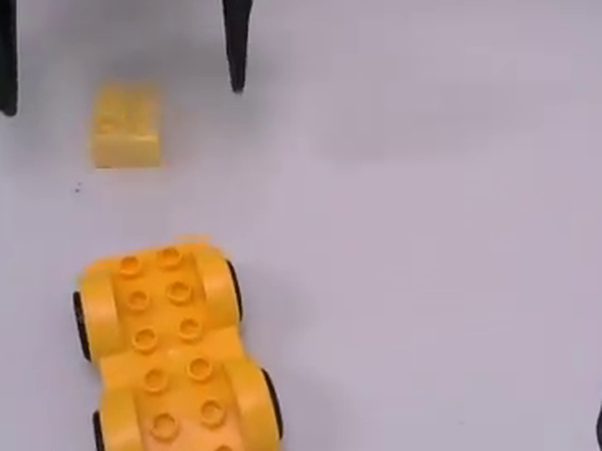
Input: The block near (126, 142) — left of the gripper or not? Yes or no?
Output: yes
Input: Looking at the wrist feed, should the fingers be moved up or down to point at the yellow vehicle near (189, 423)?
Output: down
Input: What forward distance along the gripper's axis separates the fingertips from the yellow vehicle near (189, 423)? Answer in centimeters. Roughly is fine.
Output: roughly 9 centimetres
Input: My fingers vs the yellow vehicle near (189, 423): how far apart, left to right? Answer in centimeters. Roughly is fine.
Output: 3 centimetres left
Input: How far ahead along the tool axis is the block near (126, 142) from the TCP? Answer in centimeters. Roughly is fine.
Output: roughly 21 centimetres
